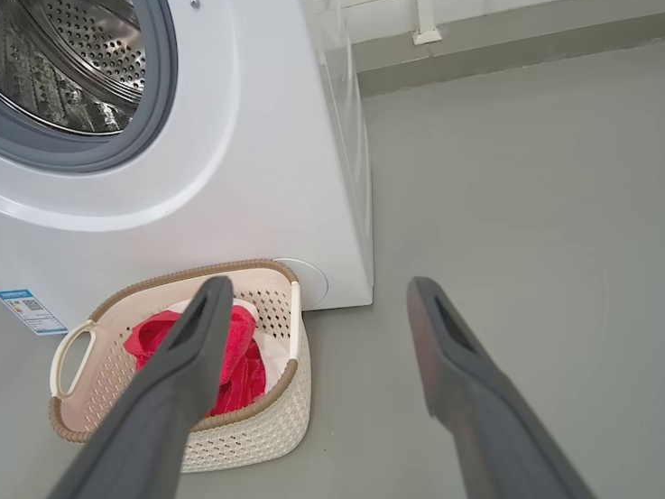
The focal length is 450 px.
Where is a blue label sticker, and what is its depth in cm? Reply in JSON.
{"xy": [19, 300], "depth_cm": 71.3}
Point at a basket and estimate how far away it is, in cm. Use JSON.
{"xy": [239, 438], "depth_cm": 44.9}
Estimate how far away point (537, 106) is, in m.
0.961
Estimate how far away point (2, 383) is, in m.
0.745
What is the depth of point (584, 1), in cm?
115.7
